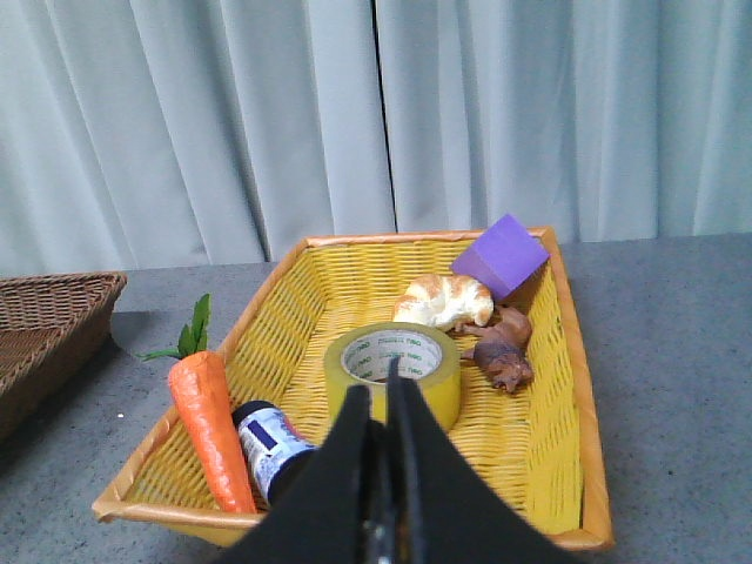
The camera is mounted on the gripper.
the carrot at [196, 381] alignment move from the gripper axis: 5 in to the left and 6 in down
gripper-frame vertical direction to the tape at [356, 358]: down
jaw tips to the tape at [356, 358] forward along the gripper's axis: 13 in
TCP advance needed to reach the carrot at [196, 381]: 10 in
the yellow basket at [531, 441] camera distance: 17 in
